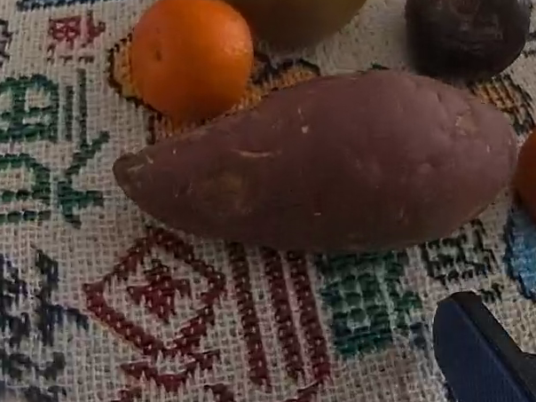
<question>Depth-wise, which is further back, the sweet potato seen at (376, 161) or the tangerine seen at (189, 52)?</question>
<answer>The tangerine</answer>
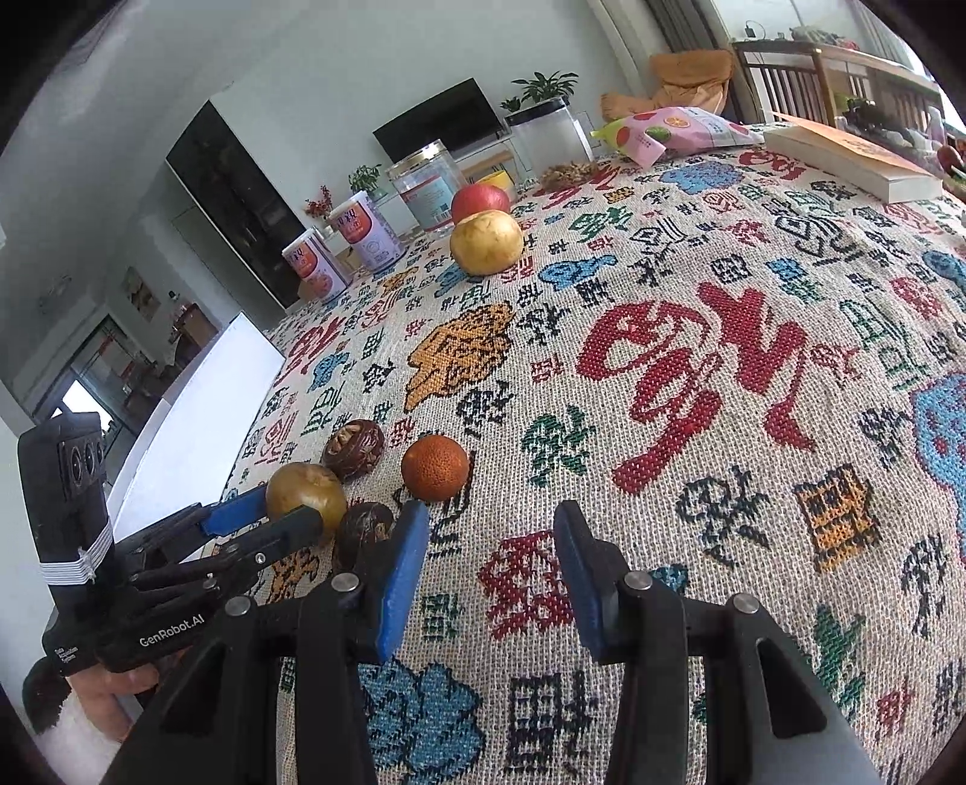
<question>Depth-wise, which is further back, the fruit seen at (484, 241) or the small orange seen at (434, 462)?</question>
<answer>The fruit</answer>
